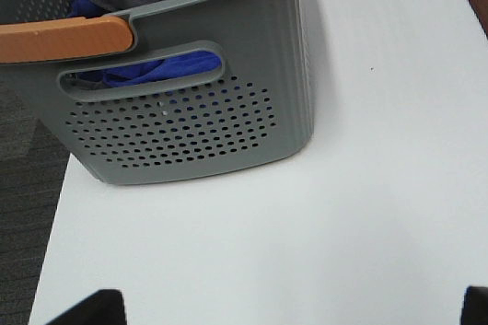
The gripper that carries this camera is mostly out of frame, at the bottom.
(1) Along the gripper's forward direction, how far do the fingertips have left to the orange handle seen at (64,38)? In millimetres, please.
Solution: 207
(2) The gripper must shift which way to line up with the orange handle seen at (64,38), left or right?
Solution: left
